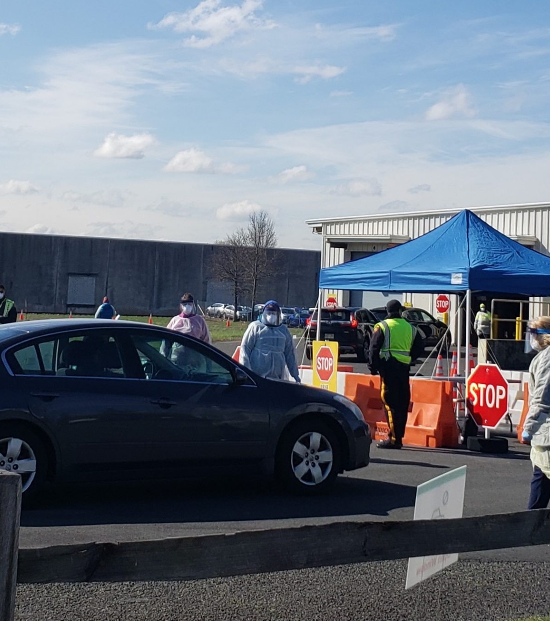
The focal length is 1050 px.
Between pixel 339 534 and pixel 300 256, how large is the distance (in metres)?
71.1

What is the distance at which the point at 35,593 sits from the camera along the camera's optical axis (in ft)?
20.6

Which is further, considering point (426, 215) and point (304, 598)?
point (426, 215)

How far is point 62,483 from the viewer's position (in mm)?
8819

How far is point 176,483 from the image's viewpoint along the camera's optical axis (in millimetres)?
10323

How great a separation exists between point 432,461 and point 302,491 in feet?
10.7

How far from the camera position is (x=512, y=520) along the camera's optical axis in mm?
4111

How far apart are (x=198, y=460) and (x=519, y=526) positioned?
5.55 metres

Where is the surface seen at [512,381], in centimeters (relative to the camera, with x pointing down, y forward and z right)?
(104, 1534, 347)

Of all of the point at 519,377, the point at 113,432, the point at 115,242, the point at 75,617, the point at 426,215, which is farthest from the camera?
the point at 115,242

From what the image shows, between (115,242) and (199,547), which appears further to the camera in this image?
(115,242)

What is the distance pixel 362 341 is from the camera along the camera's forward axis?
3330 cm

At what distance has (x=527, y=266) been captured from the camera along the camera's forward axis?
16.0m

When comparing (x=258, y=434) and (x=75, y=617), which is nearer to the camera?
(x=75, y=617)

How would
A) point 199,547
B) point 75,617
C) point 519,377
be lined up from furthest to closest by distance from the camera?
point 519,377 → point 75,617 → point 199,547

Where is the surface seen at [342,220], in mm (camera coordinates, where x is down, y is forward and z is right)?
(-3689, 43651, 2780)

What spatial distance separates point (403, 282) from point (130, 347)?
7.38 m

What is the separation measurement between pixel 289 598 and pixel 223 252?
2590 inches

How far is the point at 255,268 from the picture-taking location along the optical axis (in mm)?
70607

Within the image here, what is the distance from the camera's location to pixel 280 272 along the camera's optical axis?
243 feet

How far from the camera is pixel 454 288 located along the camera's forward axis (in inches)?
610

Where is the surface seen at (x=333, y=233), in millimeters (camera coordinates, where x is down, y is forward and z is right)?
(-3187, 43997, 2442)

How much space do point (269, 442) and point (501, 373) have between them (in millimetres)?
5721
